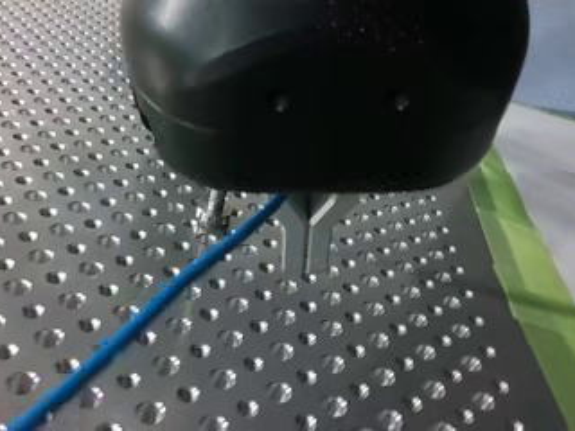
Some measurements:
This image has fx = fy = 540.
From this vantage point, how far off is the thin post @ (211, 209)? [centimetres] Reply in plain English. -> Somewhere near 26.3 cm.
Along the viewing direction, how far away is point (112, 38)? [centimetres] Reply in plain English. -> 46.5 cm from the camera.
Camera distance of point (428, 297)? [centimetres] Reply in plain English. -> It's roughly 26.2 cm from the lens.
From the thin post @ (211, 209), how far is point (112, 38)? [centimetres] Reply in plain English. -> Approximately 27.3 cm.
